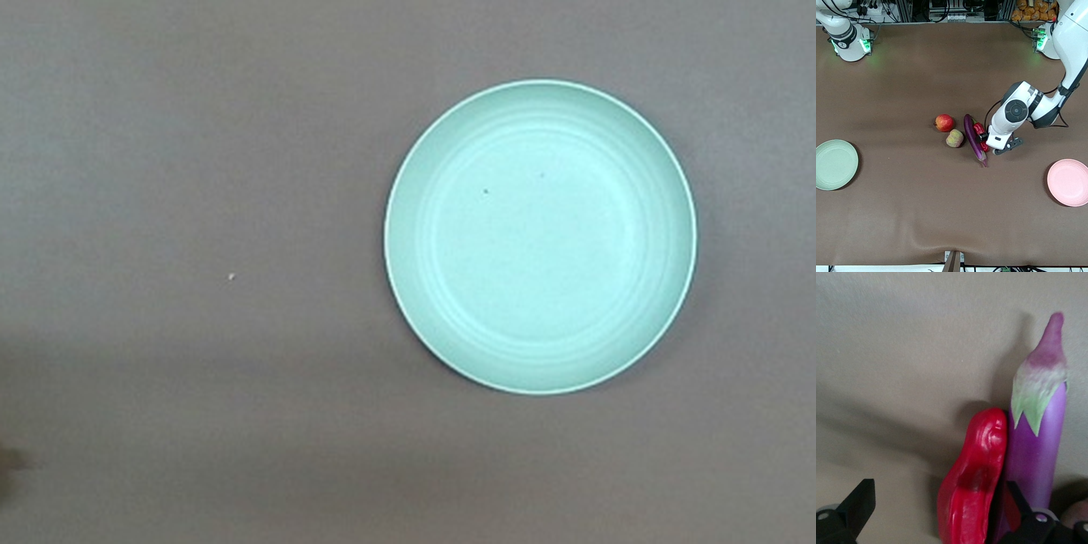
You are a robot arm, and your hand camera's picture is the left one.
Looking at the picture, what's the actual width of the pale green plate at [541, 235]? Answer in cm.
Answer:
roughly 22.9 centimeters
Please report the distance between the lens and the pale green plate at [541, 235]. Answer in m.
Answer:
roughly 0.620 meters
